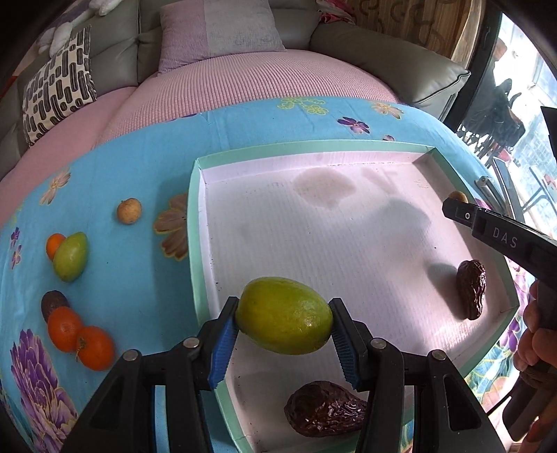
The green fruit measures 4.7 cm across.
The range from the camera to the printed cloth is 20.0 cm.
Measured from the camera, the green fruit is 9.1 cm away.
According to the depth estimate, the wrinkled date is 8.2 cm from the camera.
